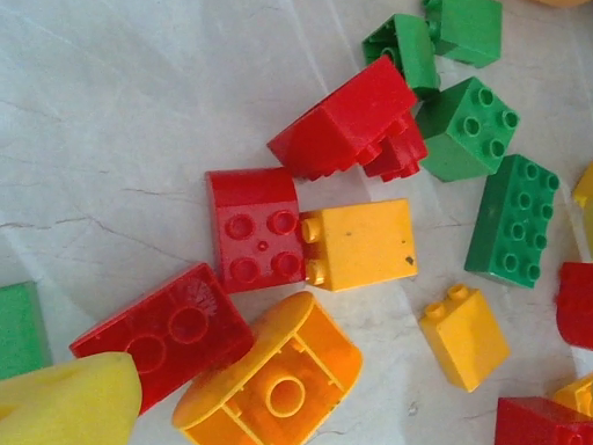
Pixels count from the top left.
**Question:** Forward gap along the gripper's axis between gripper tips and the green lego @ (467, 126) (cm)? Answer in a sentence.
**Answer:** Depth-wise, along the approach, the green lego @ (467, 126) lies in front of the fingers by 12cm.

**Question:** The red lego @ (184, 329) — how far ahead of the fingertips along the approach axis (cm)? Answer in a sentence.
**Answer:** The approach depth from the fingertips to the red lego @ (184, 329) is about 5cm.

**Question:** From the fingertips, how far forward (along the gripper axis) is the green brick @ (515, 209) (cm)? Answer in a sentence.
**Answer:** The remaining forward travel before the fingers are even with the green brick @ (515, 209) is 14cm.

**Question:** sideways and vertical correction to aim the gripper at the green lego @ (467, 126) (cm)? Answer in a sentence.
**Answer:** To aim the arm at the green lego @ (467, 126), jog it 4cm right and 2cm up.

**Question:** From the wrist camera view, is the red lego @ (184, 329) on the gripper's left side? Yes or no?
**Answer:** yes

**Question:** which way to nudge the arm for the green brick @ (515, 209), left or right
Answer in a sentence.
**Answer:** To bring the tool in line with the green brick @ (515, 209), nudge it right.

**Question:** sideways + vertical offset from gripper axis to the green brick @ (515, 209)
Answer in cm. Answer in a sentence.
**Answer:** To center the green brick @ (515, 209) on the tool axis, the gripper moves 8cm right and 3cm down.

